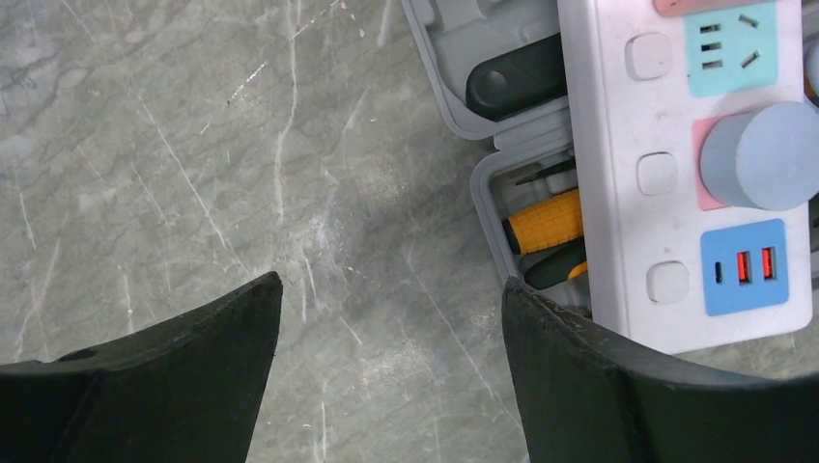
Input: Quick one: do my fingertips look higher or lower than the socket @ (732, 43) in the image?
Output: The fingertips are lower in the image.
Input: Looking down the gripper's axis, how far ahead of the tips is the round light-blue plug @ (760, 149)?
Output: 2.9 cm from the fingertips.
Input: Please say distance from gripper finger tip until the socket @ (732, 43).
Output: approx 15.0 cm
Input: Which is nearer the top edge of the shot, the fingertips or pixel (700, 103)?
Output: Pixel (700, 103) is nearer the top of the shot than the fingertips.
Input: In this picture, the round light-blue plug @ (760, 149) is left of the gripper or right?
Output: Right, as far as I can tell.
